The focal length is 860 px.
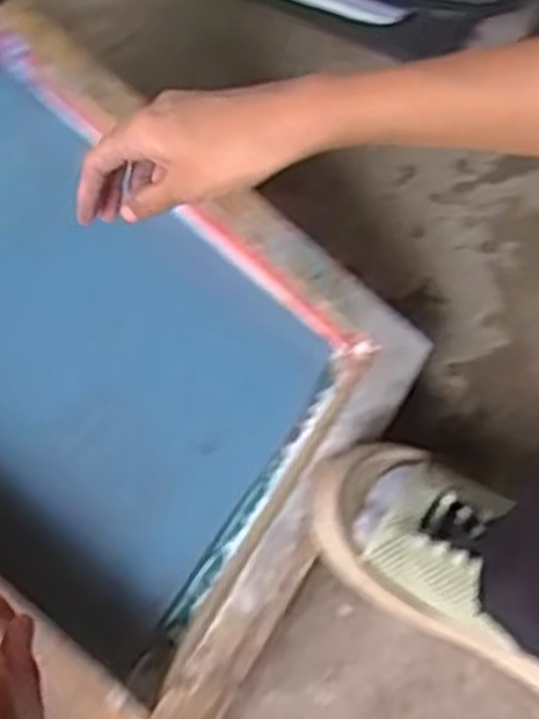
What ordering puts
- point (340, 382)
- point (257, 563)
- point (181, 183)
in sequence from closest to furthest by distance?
point (181, 183), point (257, 563), point (340, 382)

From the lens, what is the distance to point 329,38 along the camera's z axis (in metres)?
0.93

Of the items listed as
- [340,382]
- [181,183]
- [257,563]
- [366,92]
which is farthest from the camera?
[340,382]

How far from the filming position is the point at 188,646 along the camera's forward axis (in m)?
0.58

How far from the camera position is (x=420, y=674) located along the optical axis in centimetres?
62.8

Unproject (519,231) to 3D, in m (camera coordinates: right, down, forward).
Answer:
(0.218, -0.118, 0.795)

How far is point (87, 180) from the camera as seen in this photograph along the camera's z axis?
0.42 meters

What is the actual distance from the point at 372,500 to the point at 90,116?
1.135 ft

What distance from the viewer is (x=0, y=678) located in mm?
297

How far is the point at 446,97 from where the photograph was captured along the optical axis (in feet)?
1.11

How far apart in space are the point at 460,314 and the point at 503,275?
0.180 feet

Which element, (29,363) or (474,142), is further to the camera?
(29,363)

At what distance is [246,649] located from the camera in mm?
595

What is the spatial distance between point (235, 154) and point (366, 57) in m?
0.62

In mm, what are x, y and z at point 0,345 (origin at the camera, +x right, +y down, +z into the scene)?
(-192, -10, 603)

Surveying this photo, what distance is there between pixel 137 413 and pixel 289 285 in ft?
0.51

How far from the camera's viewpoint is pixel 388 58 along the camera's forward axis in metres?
0.95

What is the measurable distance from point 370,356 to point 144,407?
6.92 inches

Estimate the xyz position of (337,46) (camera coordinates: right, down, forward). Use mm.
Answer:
(79, -348, 931)

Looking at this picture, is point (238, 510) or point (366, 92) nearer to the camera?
point (366, 92)

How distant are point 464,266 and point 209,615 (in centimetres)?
37.7

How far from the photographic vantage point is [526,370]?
749mm

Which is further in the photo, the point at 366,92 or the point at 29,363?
the point at 29,363
